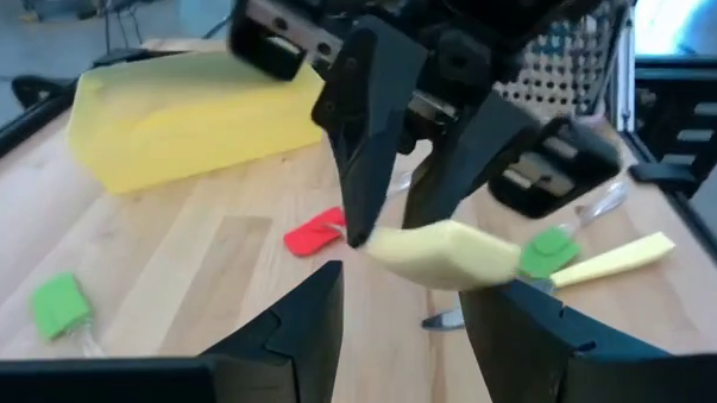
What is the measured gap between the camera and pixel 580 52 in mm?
410

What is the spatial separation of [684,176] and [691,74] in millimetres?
253

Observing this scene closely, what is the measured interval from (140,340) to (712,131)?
0.769m

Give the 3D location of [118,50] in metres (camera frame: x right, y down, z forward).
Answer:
(-0.409, -0.257, 0.656)

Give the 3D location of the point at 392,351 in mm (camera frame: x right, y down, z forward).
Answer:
(24, 102, 261)

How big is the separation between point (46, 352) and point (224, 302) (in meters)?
0.122

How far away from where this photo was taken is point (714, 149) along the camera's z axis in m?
0.577

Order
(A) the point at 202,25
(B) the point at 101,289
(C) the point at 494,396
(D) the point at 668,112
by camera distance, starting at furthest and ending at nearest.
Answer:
(A) the point at 202,25
(D) the point at 668,112
(B) the point at 101,289
(C) the point at 494,396

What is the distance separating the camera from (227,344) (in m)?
0.062

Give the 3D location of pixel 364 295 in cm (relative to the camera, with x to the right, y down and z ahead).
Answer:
(0.5, 7.2, 29.6)

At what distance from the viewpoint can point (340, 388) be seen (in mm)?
244

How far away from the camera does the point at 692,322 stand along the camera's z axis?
269mm

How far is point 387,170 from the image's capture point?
0.438ft

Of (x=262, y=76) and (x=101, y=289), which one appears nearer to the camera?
(x=101, y=289)

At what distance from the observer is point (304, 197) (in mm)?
384

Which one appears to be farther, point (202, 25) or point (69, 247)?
point (202, 25)

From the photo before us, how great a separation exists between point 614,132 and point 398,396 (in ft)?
1.355

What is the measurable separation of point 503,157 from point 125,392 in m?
0.160

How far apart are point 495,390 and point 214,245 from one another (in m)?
0.300

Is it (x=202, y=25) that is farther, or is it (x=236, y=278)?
(x=202, y=25)

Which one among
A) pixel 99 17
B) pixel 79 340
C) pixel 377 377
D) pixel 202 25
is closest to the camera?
pixel 377 377

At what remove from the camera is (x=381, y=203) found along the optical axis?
0.421ft

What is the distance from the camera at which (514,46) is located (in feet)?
0.553
